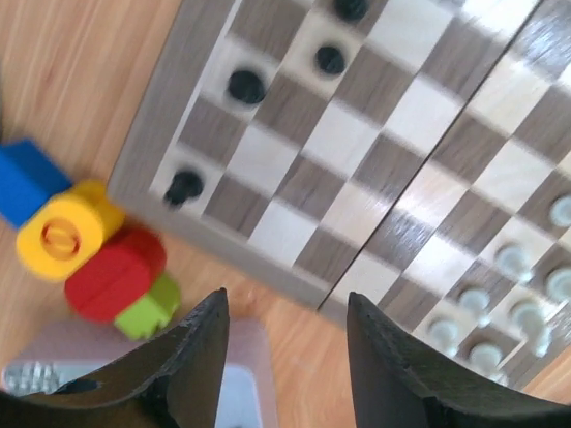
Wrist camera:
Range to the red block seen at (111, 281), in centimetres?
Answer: ~27.3 cm
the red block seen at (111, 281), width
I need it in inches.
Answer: ~1.4 in
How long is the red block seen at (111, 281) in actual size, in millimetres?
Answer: ~69 mm
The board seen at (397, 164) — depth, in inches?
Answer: ~9.2 in
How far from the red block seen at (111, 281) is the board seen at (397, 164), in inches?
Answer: ~7.2 in
